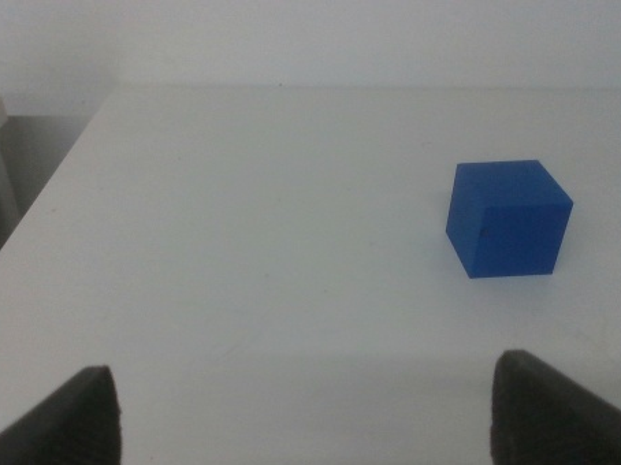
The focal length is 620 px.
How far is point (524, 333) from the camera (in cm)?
33.0
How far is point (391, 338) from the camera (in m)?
0.327
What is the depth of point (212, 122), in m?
0.558
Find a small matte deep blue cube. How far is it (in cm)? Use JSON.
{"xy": [512, 204], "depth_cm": 33.8}
